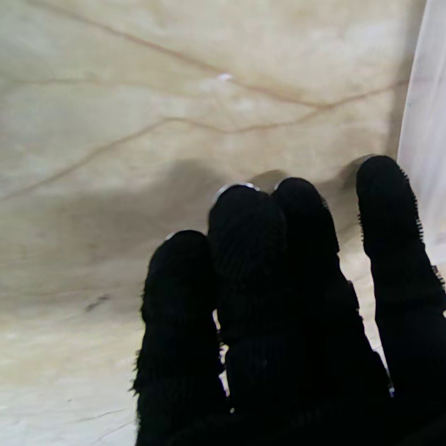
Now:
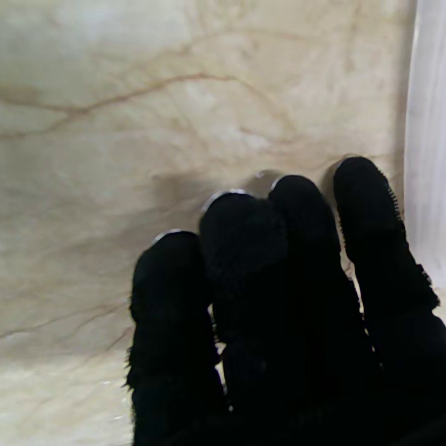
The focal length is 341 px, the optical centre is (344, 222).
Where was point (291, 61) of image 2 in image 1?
out of view
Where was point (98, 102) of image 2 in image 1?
[344, 100]
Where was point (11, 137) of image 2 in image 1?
[267, 128]
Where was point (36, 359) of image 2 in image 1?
hidden
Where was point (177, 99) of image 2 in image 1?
[401, 97]
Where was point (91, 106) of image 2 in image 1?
[337, 103]
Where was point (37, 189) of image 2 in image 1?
[264, 169]
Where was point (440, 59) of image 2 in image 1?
out of view
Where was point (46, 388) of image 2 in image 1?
hidden
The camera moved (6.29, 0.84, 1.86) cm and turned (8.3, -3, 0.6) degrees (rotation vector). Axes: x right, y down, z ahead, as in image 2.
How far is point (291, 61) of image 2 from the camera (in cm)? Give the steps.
Same point in image 1: out of view, so can't triangulate
Depth ≈ 8.5 cm
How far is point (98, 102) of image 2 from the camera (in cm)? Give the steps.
Same point in image 1: (344, 100)
Lens distortion: small
Without the rotation = (344, 100) rotated by (-8.3, 3, -0.6) degrees = (361, 153)
Disparity in x = 361 − 98 = 263 px
Pixels from centre = 361 − 344 = 17 px
Depth = (focal length × move right − pixels from centre × move ahead) / disparity = (341 × 6.29 − 17 × 1.86) / 263 = (2144.89 − 31.62) / 263 = 2113.27 / 263 = 8.0 cm
